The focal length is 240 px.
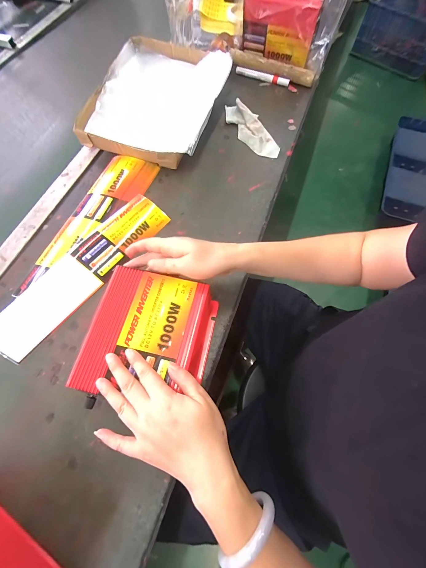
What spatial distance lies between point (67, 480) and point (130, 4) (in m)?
1.42

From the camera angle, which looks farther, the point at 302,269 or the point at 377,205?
the point at 377,205

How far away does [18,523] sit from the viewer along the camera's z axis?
29.0 cm

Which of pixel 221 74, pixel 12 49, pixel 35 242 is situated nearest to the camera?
pixel 35 242

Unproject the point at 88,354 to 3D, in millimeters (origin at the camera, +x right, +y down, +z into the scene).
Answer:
(-163, 92, 318)

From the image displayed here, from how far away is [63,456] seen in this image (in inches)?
12.67

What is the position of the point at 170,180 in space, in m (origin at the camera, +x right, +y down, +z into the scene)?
(-0.087, -0.212, 0.500)

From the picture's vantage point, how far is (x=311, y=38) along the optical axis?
0.52 meters

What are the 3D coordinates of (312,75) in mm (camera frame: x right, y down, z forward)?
(239, -500, 586)

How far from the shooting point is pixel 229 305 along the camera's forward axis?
15.89 inches

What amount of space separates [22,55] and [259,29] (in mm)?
648

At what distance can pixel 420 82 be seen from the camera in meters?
1.61

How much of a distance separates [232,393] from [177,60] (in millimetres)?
1089

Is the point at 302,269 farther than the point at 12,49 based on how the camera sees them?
No

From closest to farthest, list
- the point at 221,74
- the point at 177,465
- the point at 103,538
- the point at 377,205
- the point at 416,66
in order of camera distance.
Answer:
the point at 177,465
the point at 103,538
the point at 221,74
the point at 377,205
the point at 416,66

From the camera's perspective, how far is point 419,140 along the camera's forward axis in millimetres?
1278

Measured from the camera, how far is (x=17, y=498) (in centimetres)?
30.2

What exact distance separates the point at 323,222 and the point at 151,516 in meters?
1.37

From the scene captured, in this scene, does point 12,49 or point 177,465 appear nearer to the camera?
point 177,465

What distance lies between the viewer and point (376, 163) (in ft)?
4.62

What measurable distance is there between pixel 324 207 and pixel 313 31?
93.0 cm

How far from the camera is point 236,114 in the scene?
55.6cm

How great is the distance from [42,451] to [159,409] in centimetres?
20.0
